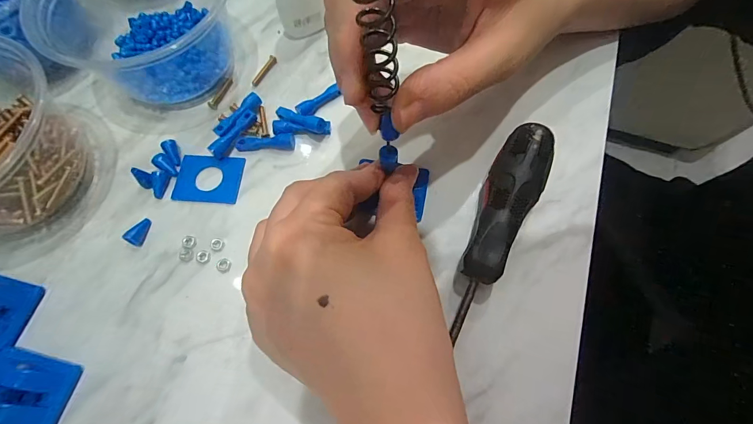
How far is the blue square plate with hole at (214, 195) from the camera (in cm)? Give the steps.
Opposite edges: (176, 177), (241, 181)
Physical size ≈ 4.1 cm
Size in pixels = √((241 - 176)² + (181 - 177)²) = 65 px
Focal length ≈ 350 px
Distance from the camera = focal length · physical size / size in pixels = 350 · 4.1 / 65 = 22.1 cm
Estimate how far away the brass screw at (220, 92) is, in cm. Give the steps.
Opposite edges: (232, 79), (209, 107)
Physical size ≈ 2.6 cm
Size in pixels = √((232 - 209)² + (107 - 79)²) = 36 px
Distance from the camera = focal length · physical size / size in pixels = 350 · 2.6 / 36 = 25.3 cm
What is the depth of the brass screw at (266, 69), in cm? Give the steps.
Opposite edges: (275, 56), (253, 87)
Physical size ≈ 2.7 cm
Size in pixels = √((275 - 253)² + (87 - 56)²) = 38 px
Distance from the camera = focal length · physical size / size in pixels = 350 · 2.7 / 38 = 24.9 cm
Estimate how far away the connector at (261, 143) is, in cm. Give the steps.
Opposite edges: (235, 143), (295, 141)
Physical size ≈ 3.9 cm
Size in pixels = √((295 - 235)² + (143 - 141)²) = 60 px
Distance from the camera = focal length · physical size / size in pixels = 350 · 3.9 / 60 = 22.8 cm
